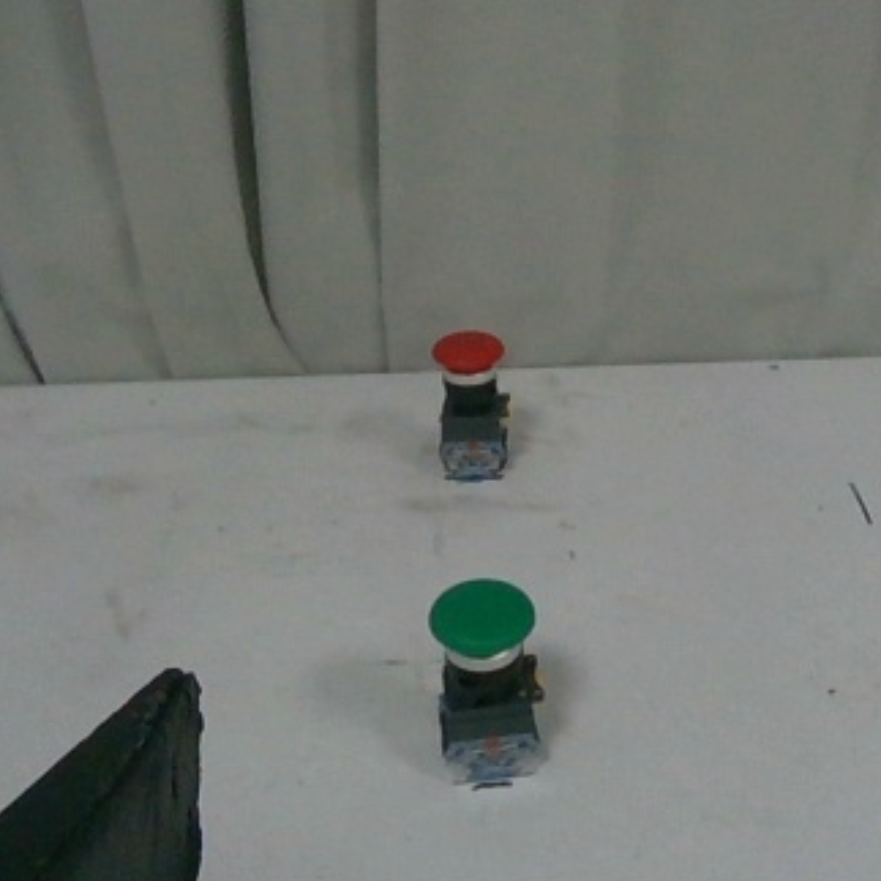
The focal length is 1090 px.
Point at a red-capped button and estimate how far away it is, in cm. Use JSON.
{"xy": [467, 350], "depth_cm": 57.2}
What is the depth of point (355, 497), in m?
0.591
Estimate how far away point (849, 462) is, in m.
0.607
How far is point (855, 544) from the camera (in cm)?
54.4
